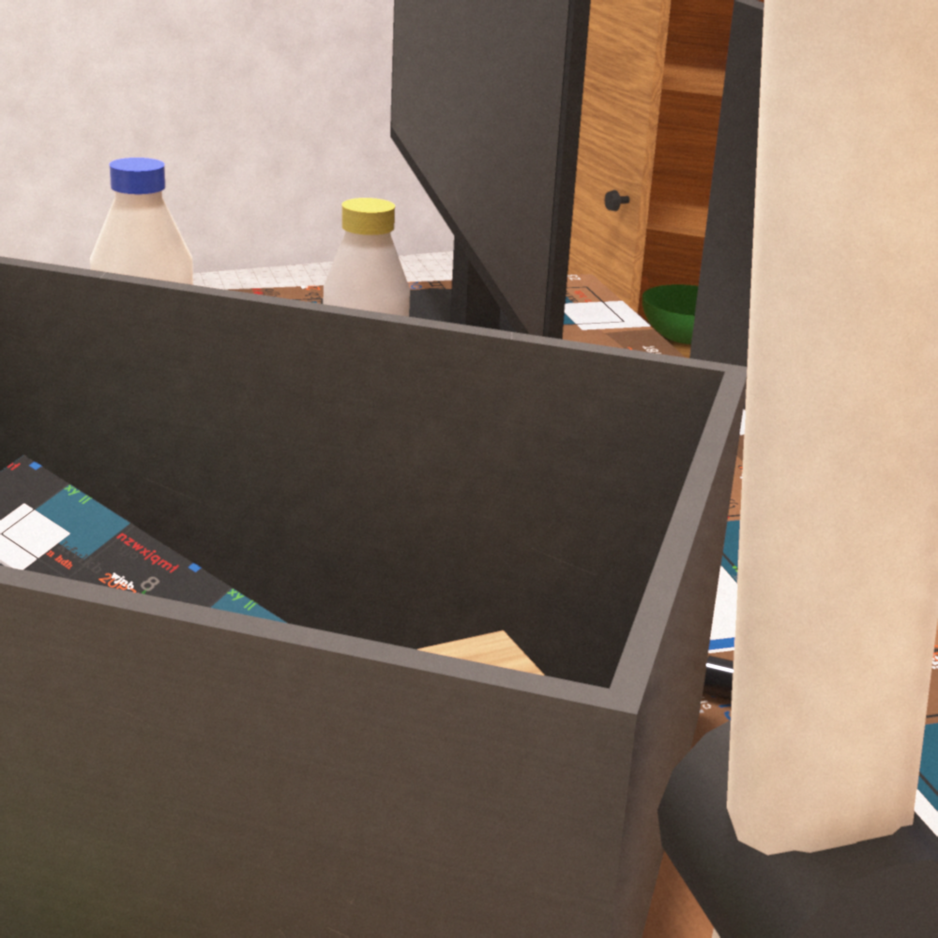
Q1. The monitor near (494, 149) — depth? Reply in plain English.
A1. The camera is 0.883 meters from the monitor near (494, 149).

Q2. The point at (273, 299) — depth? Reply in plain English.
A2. The camera is 0.644 meters from the point at (273, 299).

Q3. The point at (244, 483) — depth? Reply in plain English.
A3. The camera is 0.682 meters from the point at (244, 483).

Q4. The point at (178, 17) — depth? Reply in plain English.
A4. The camera is 2.884 meters from the point at (178, 17).

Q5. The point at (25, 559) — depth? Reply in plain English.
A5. The camera is 0.541 meters from the point at (25, 559).

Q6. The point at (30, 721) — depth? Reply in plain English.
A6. The camera is 0.434 meters from the point at (30, 721).

